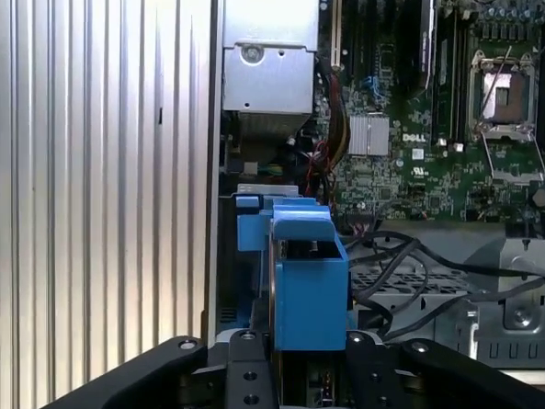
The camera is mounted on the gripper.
Prompt: does the blue slot rails @ x=249, y=225 sit closer to the lens than the disk @ x=309, y=272 does
Response: No.

Prompt: Tell me the distance between the camera and the point at x=476, y=270. Don't use digits.
Response: Fourteen inches.

Prompt: Quick check: how far is the blue slot rails @ x=249, y=225 from the disk @ x=309, y=272? Don't use digits.
Response: Six inches.

